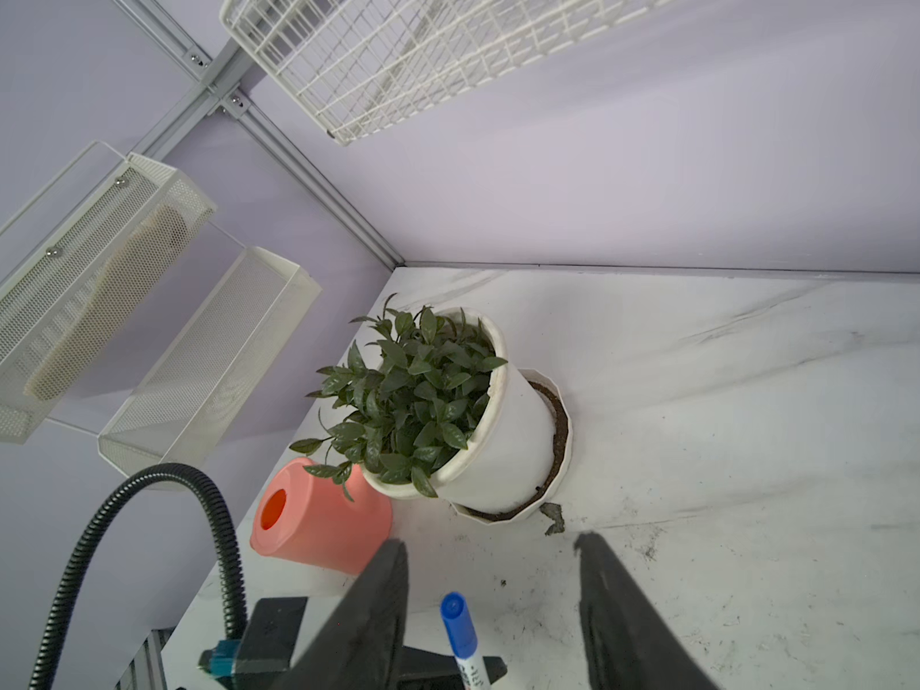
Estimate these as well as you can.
left/right shift for the plant pot at (x=491, y=478):
right: 0.7cm
Up/down (gripper camera) from the gripper's centerline to the blue cap at (x=453, y=607):
down
lateral correction for the potted plant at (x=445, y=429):
left
the blue cap at (x=453, y=607) sideways distance from gripper:
left: 1.5cm
the plant pot at (x=491, y=478) forward offset from the jaw tips along the gripper's pointing direction:
17.9cm
the potted plant depth along approach from the fingertips:
16.2cm
